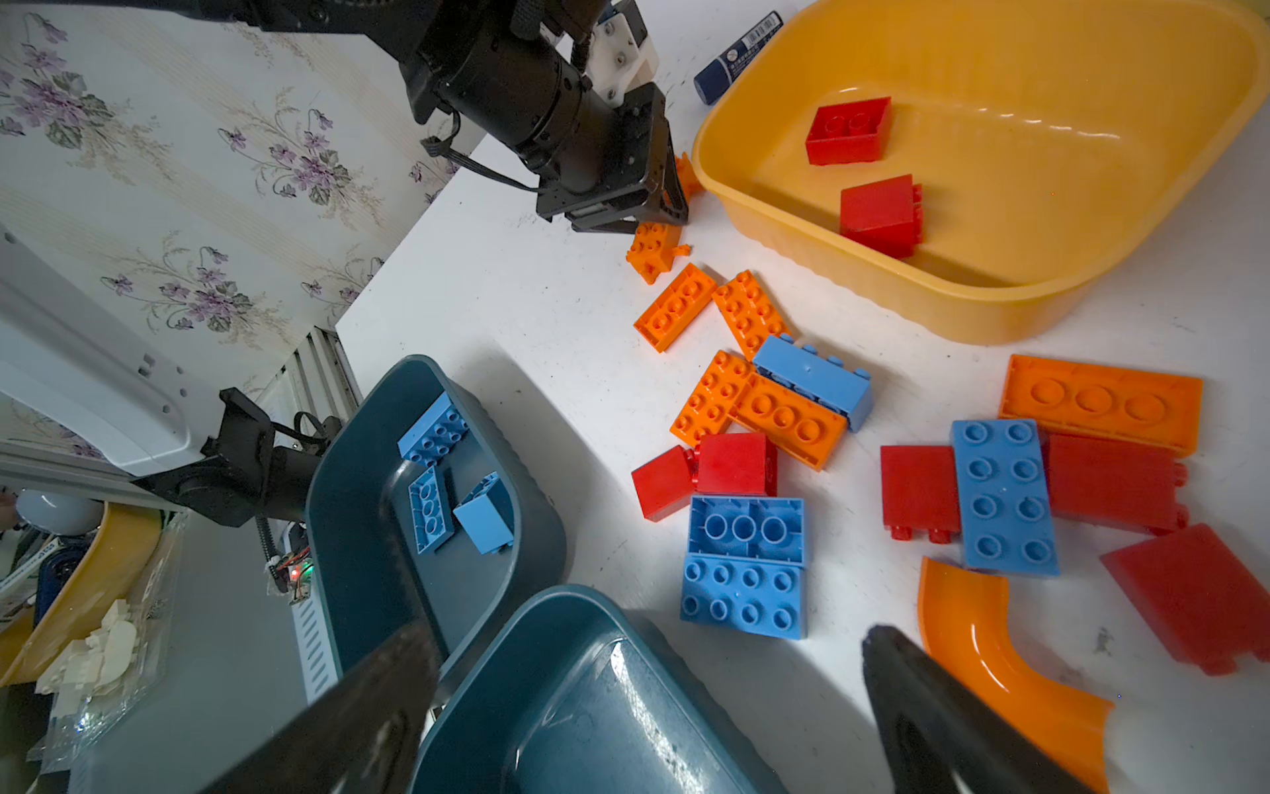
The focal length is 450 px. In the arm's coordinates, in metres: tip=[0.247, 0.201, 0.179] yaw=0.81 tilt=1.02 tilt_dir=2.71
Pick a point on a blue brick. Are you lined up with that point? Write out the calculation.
Blue brick: at (1007, 522)
Spot straight below the gripper: (785, 637)
Error right in the picture: about 0.101 m
Error up in the picture: about 0.041 m
Picture right, in the arm's axes = (cos(yaw), sin(yaw)) = (cos(0.81), sin(0.81)) = (0.689, 0.724)
Picture up, in the arm's axes = (-sin(yaw), cos(yaw)) = (-0.724, 0.689)
Move = error right * picture right + error up * picture up = 0.101 * (0.689, 0.724) + 0.041 * (-0.724, 0.689) = (0.040, 0.101) m
Target = tip + move = (0.247, 0.201) + (0.040, 0.101) = (0.287, 0.302) m
Distance to move = sqrt(0.040^2 + 0.101^2) = 0.109 m
Lined up (within 0.02 m)? 0.109 >= 0.02, so no
